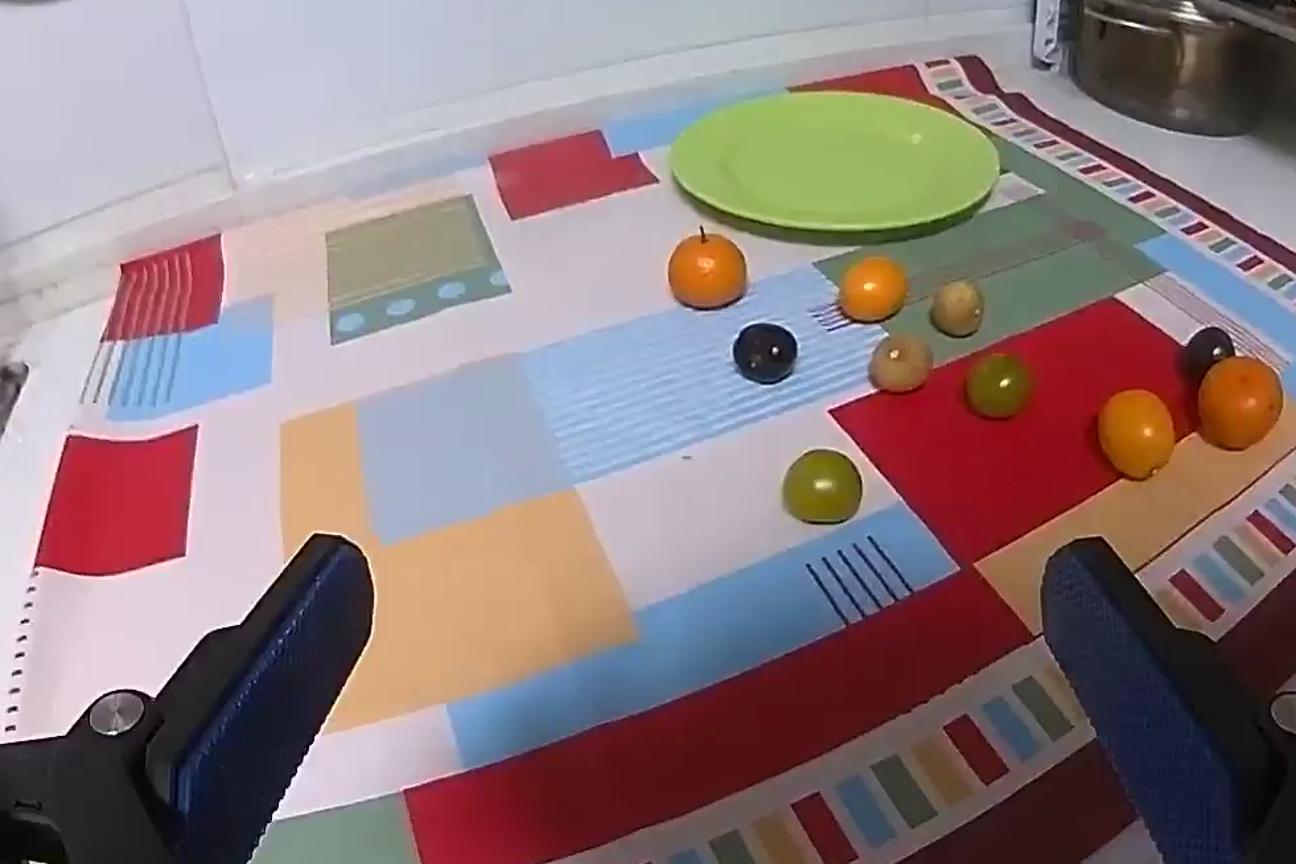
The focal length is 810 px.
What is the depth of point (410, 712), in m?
0.23
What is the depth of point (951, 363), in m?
0.37
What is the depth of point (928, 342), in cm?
38.1
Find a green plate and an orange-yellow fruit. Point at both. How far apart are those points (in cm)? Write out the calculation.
Green plate: at (799, 163), depth ~ 54.5 cm
Orange-yellow fruit: at (1241, 395), depth ~ 29.0 cm
Difference in the image plane ~ 21.3 cm
Depth difference = 54.5 - 29.0 = 25.5 cm
Straight-line distance = sqrt(difference in the image plane**2 + depth difference**2) = sqrt(21.3**2 + 25.5**2) = 33.2 cm
